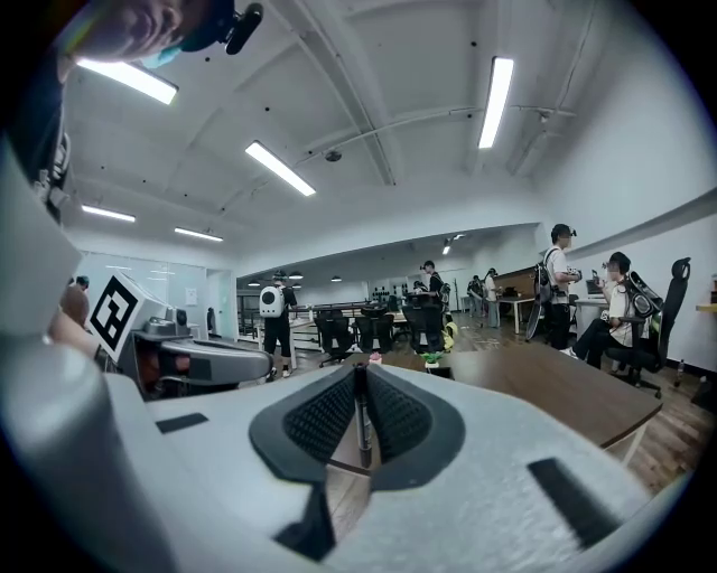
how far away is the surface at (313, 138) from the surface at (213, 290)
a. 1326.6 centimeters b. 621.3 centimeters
b.
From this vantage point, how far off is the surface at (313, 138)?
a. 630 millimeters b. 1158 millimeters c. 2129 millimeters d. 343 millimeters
c.
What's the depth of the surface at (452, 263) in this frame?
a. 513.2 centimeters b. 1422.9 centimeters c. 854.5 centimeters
a.
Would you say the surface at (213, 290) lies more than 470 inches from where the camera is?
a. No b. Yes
a.
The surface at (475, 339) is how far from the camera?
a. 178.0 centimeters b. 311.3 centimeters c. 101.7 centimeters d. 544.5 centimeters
b.
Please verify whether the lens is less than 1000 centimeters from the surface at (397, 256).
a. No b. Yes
b.
